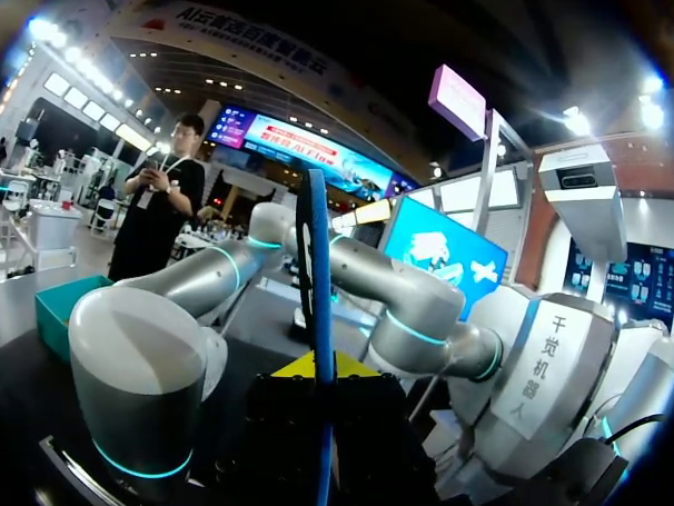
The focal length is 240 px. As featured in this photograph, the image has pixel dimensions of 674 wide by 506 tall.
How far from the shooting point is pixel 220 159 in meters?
6.309

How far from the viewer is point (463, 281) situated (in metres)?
1.566

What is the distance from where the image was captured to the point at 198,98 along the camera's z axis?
5251 millimetres

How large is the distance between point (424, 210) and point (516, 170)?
1.908 metres

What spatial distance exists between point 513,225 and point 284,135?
20.522 feet

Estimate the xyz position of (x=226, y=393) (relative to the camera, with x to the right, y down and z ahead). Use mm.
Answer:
(-346, 439, 585)

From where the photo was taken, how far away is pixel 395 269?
0.385 meters

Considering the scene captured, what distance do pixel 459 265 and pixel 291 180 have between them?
20.044 feet

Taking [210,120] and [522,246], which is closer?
[522,246]

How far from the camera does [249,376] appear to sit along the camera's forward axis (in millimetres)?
741

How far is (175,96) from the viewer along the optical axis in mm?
4884

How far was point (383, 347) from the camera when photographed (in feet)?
1.193

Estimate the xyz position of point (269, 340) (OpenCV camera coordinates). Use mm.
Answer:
(-820, 1074, 2661)

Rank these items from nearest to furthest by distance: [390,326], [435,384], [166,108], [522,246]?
[390,326] < [435,384] < [522,246] < [166,108]

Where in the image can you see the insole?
(318, 313)

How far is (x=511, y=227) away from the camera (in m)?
2.296

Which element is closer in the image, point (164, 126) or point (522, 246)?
point (522, 246)

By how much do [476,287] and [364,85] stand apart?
535.1 cm
